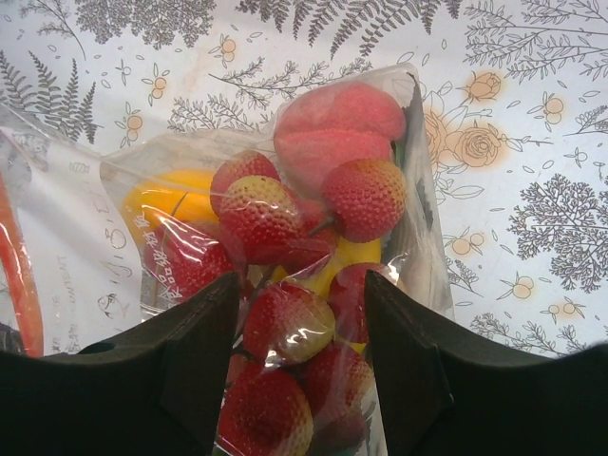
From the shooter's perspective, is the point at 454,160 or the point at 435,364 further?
the point at 454,160

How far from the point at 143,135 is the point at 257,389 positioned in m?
0.23

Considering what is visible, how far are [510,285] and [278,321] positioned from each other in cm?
17.9

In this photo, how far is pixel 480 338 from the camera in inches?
3.24

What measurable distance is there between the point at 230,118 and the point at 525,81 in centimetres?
20.2

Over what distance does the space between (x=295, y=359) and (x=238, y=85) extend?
0.692 feet

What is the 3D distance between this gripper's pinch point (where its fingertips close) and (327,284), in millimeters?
11

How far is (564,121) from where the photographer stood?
0.771ft

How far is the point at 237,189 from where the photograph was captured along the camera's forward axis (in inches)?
5.91

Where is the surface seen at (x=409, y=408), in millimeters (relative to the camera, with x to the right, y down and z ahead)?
(24, 40, 84)

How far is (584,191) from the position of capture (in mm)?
234

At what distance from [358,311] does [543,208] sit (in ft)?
0.55

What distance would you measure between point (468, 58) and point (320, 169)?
157mm

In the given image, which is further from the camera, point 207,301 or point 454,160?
point 454,160

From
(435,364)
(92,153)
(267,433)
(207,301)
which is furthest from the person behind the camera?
(92,153)

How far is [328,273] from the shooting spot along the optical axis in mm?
152

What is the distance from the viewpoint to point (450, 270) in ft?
0.82

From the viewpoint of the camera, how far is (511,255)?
0.796 feet

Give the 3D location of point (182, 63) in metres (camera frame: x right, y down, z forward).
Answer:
(-0.093, -0.129, 0.282)

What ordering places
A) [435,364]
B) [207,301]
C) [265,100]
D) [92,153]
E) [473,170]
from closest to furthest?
[435,364] < [207,301] < [473,170] < [265,100] < [92,153]

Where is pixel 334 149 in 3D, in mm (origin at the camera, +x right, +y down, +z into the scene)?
(14, -37, 168)

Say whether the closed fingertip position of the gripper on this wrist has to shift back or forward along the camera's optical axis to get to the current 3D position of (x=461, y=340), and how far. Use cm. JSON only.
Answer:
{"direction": "back", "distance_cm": 7.0}

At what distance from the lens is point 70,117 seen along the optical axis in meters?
0.30

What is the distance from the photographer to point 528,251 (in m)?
0.24

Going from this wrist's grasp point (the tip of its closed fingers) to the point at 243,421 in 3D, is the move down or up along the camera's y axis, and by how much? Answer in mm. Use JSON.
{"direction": "down", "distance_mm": 48}

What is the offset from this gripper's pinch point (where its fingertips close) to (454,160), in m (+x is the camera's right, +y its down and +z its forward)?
(0.102, -0.067, 0.099)

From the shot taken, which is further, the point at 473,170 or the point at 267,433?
the point at 473,170
